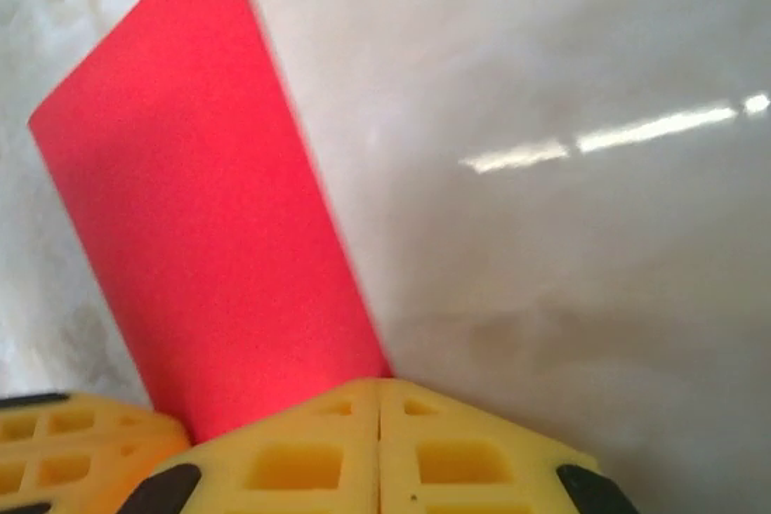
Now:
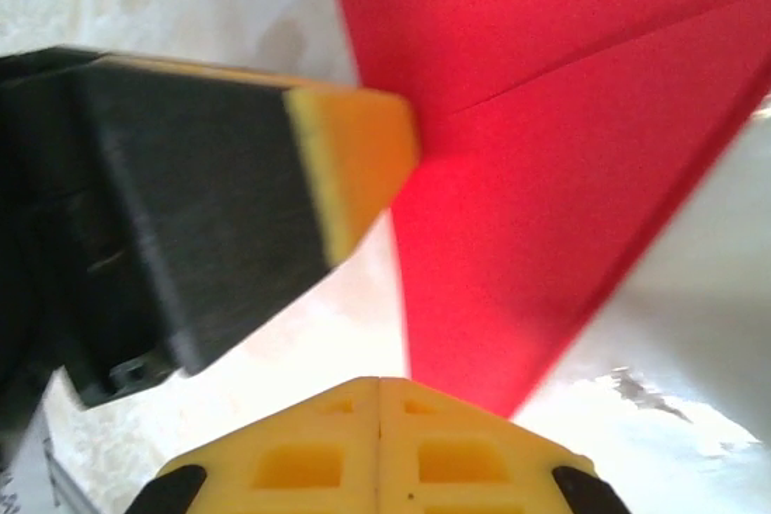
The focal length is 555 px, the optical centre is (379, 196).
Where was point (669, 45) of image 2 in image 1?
hidden
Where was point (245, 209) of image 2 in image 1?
out of view
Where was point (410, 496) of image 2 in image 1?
on the gripper
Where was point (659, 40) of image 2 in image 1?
hidden
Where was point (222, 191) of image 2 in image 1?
out of view
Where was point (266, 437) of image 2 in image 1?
on the gripper
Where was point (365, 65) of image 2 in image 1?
[152, 376]
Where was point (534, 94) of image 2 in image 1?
hidden
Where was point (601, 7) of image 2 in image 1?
hidden
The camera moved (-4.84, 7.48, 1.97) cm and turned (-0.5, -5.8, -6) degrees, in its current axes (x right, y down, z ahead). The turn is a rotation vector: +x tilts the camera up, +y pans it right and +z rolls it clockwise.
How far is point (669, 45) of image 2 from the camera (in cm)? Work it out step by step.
In image 1: hidden, so can't triangulate
Estimated depth: about 8.8 cm
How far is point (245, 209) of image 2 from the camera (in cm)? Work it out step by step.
In image 1: out of view, so can't triangulate
Estimated depth: about 9.1 cm
